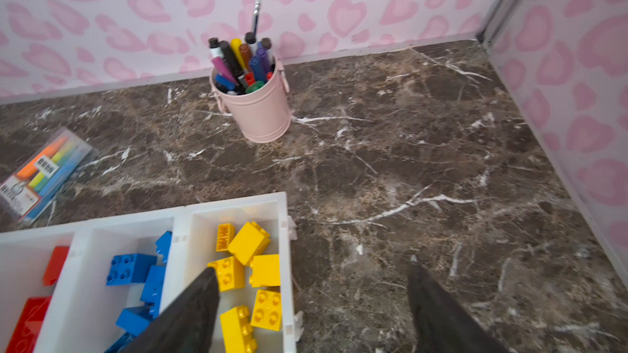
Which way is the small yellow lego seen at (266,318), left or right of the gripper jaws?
Left
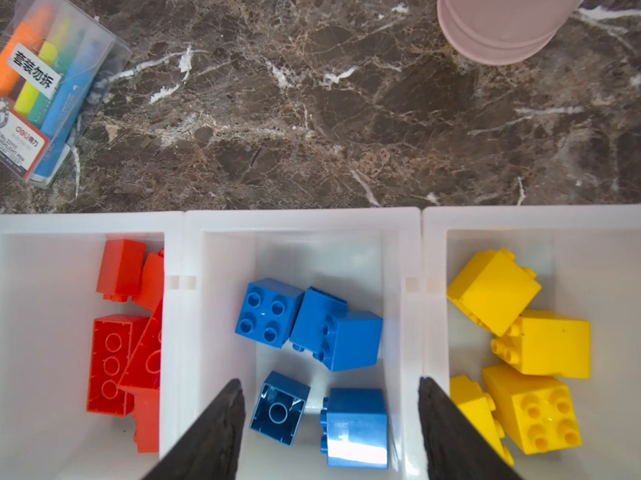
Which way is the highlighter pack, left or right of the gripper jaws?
Left
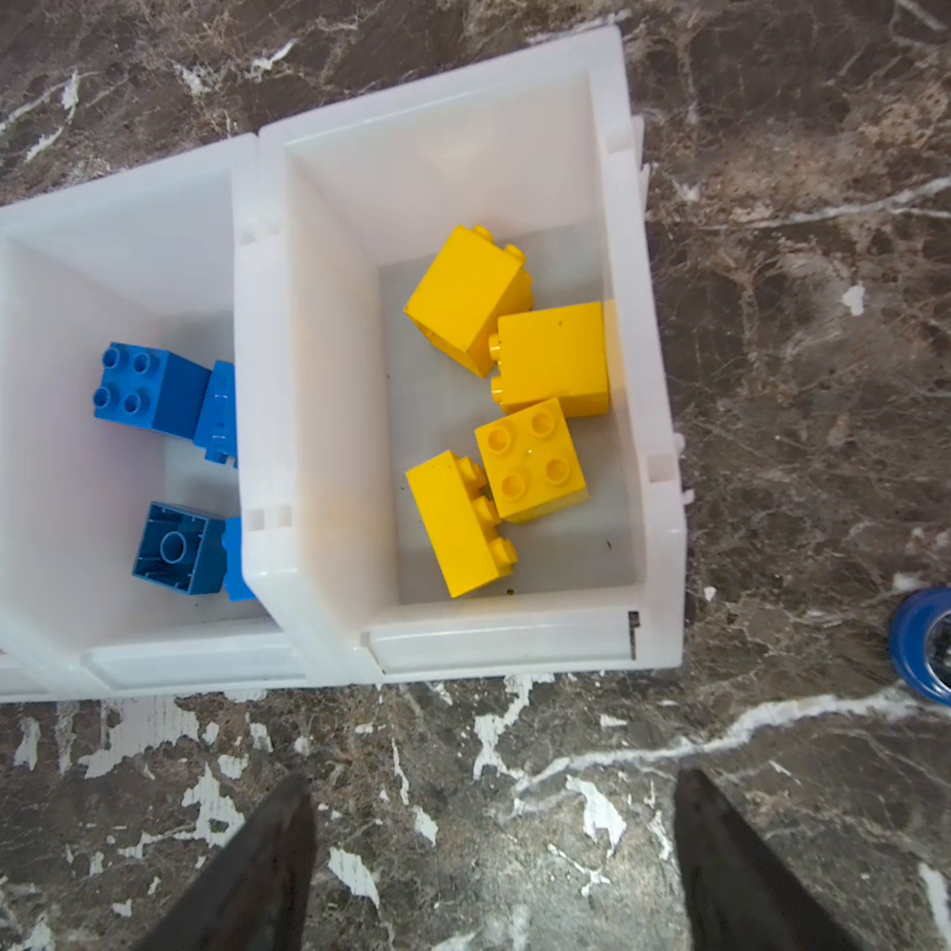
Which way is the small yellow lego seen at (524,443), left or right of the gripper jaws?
Right
